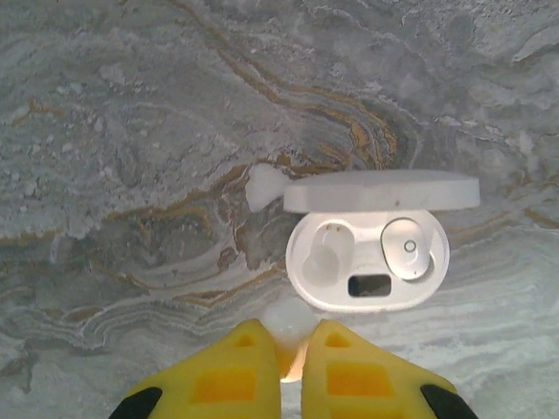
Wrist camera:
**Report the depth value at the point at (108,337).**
around 15.8 centimetres

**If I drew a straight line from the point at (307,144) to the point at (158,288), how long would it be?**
around 8.5 centimetres

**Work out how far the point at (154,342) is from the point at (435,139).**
around 14.3 centimetres

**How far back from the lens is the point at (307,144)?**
around 15.0 centimetres

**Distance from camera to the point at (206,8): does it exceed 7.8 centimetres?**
yep

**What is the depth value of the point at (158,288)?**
around 15.6 centimetres

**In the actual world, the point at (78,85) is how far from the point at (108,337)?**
around 10.4 centimetres

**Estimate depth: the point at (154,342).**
around 15.8 centimetres

